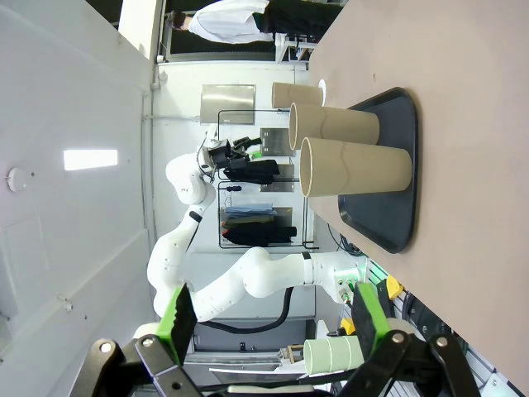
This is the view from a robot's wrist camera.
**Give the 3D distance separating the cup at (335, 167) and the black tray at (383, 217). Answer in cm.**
Approx. 18.0 cm

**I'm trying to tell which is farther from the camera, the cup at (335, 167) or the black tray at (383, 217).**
The black tray

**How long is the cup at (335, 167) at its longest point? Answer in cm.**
Approx. 17.2 cm

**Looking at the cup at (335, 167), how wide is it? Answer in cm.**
Approx. 7.1 cm

